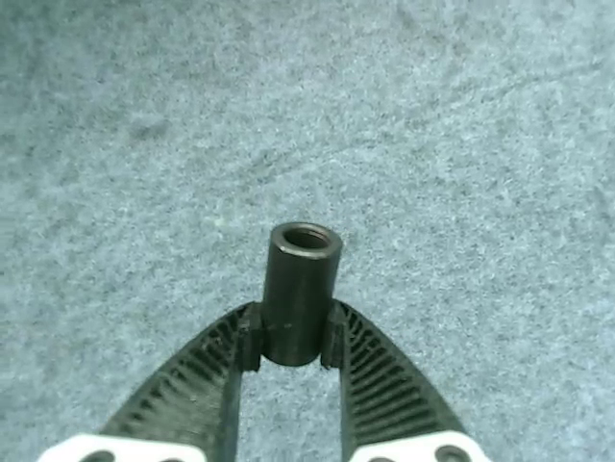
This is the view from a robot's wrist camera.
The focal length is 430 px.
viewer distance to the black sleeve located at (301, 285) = 106 mm.
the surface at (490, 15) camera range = 197 mm.
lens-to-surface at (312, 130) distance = 190 mm.
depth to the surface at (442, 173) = 185 mm.
